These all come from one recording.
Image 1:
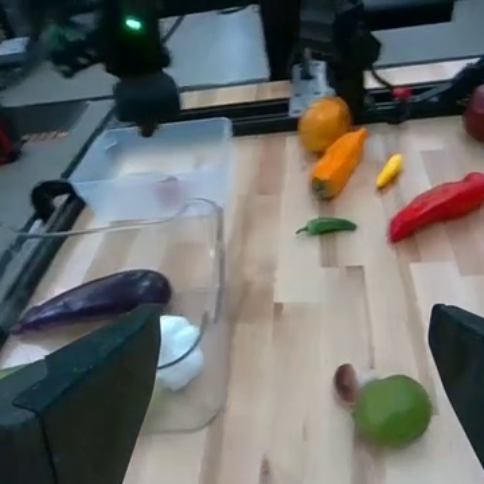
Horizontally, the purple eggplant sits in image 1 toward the left.
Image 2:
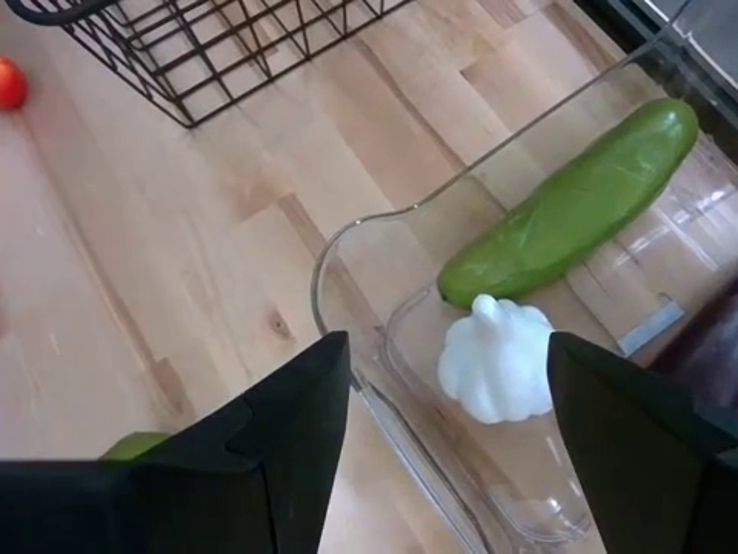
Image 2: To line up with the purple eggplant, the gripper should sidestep right.
